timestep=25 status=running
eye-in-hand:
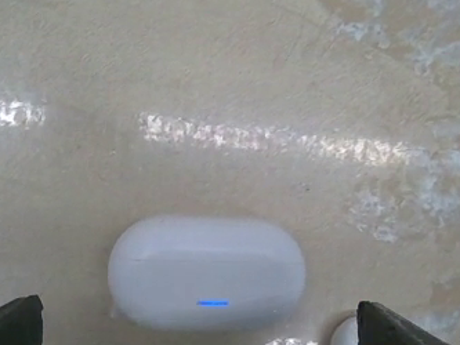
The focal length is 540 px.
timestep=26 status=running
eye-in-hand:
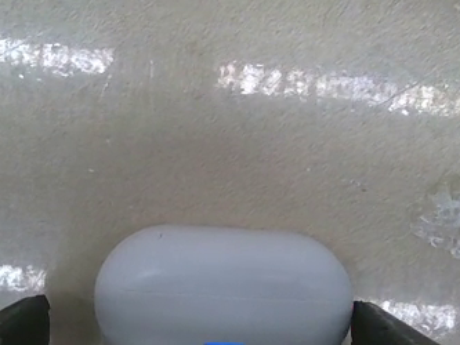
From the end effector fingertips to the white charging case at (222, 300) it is 1.9cm.
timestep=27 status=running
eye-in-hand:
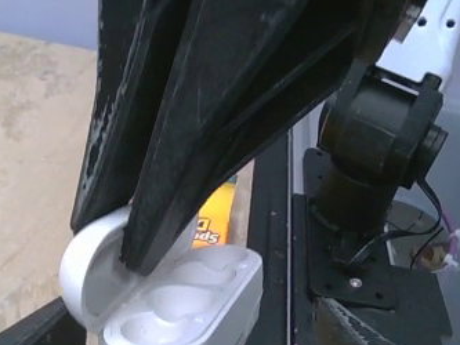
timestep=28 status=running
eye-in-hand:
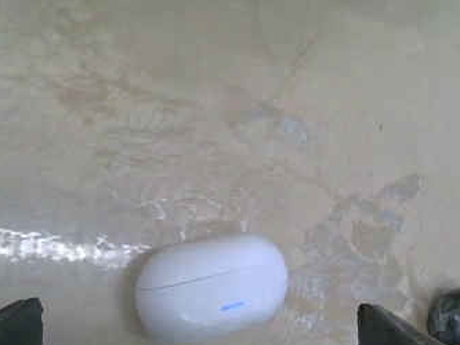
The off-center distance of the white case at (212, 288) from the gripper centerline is 0.3cm to the right.
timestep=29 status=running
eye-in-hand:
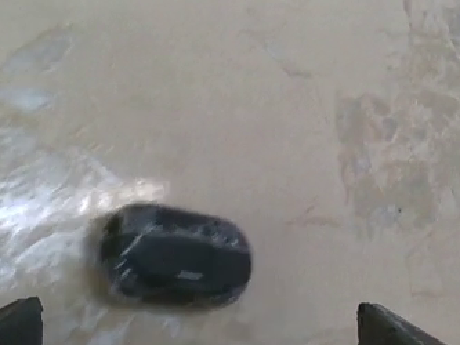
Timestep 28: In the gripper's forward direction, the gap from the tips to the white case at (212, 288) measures 4.0cm.
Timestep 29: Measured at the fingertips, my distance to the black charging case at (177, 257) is 6.2cm.
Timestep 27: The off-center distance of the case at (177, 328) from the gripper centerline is 0.3cm to the left.
